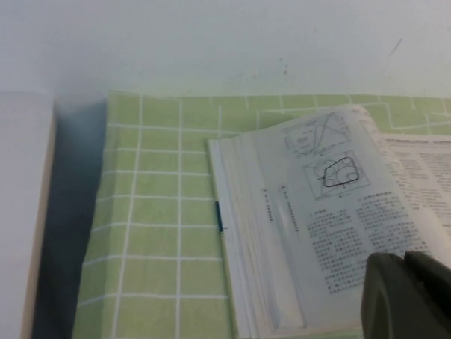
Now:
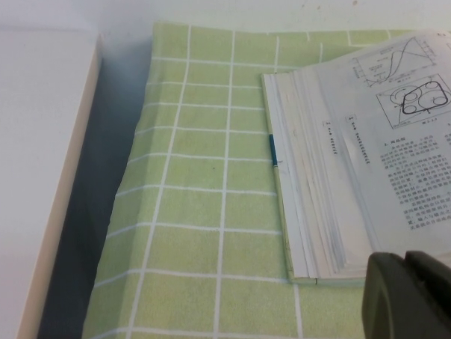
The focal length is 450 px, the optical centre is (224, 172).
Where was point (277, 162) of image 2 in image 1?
[223, 229]
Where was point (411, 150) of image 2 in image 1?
[330, 221]
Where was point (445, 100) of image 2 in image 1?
[356, 176]
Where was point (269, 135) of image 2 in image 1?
[216, 202]
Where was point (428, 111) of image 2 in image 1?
[344, 185]
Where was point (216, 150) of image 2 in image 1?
[170, 218]
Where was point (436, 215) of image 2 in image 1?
[348, 282]
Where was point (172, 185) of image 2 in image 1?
[133, 254]
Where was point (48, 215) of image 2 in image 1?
[22, 289]
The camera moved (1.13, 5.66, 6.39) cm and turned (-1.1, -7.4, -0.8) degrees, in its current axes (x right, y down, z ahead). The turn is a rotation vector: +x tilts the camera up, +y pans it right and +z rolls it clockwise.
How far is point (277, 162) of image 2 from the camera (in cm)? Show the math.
Match in image 1: (223, 229)
Lens distortion: small
Corrected for the turn = (223, 229) rotated by (1.1, 7.4, 0.8) degrees = (281, 221)
Shift in y = 221 - 162 = 59 px
Pixels from centre = 221 - 172 = 49 px
Depth = (focal length * move down - pixels from centre * move ahead) / shift = (450 * 5.66 - 49 * 6.39) / 59 = (2547 - 313.11) / 59 = 2233.89 / 59 = 37.9 cm
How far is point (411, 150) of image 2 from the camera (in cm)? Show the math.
Match in image 1: (330, 221)
Lens distortion: small
Corrected for the turn = (330, 221) rotated by (1.1, 7.4, 0.8) degrees = (393, 216)
Shift in y = 216 - 150 = 66 px
Pixels from centre = 216 - 172 = 44 px
Depth = (focal length * move down - pixels from centre * move ahead) / shift = (450 * 5.66 - 44 * 6.39) / 66 = (2547 - 281.16) / 66 = 2265.84 / 66 = 34.3 cm
